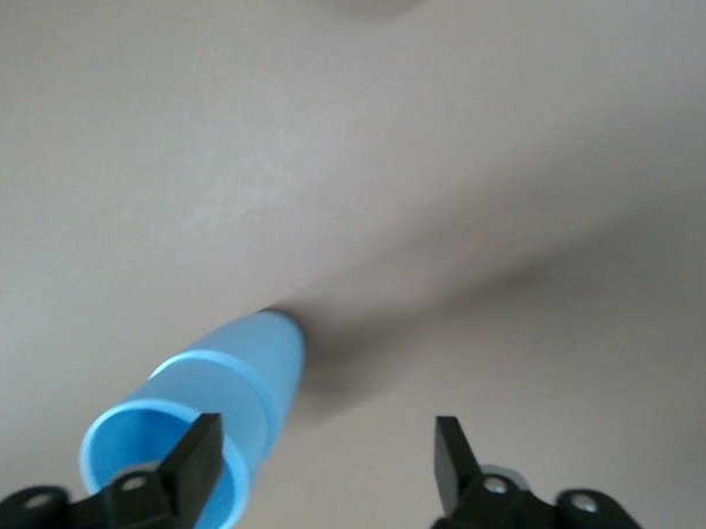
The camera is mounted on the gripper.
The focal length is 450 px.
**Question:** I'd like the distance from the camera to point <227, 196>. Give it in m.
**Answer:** ~0.335 metres

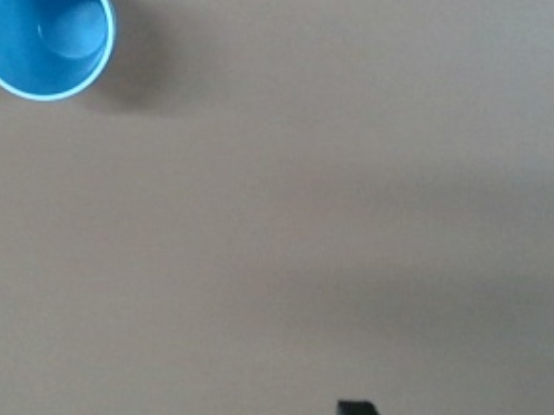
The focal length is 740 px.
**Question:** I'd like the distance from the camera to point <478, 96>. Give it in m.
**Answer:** ~0.531 metres

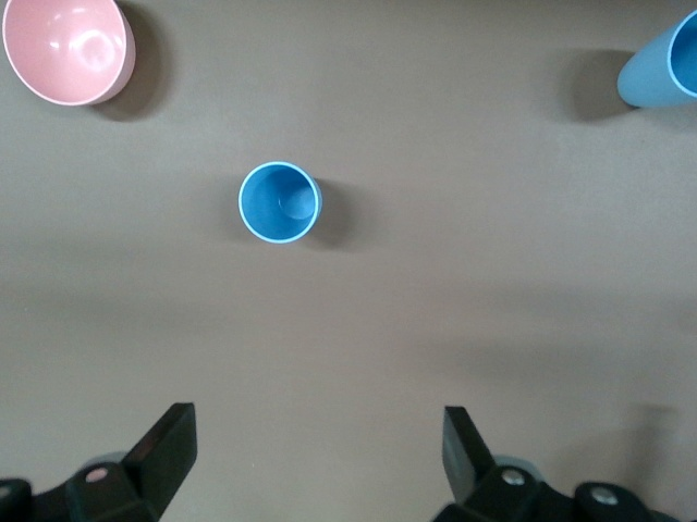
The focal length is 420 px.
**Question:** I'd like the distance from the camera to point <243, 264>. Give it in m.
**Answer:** ~0.533 metres

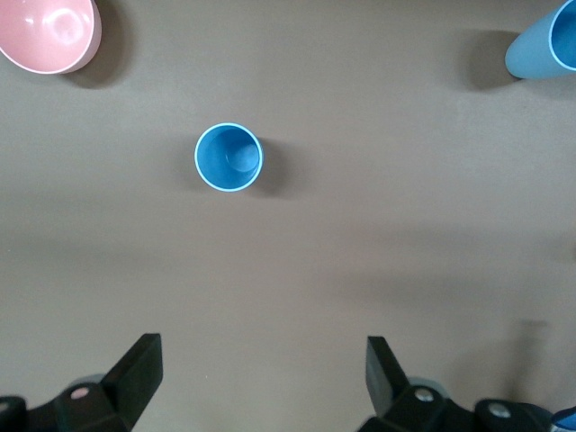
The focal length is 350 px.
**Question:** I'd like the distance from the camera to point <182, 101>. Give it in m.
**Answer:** ~0.493 metres

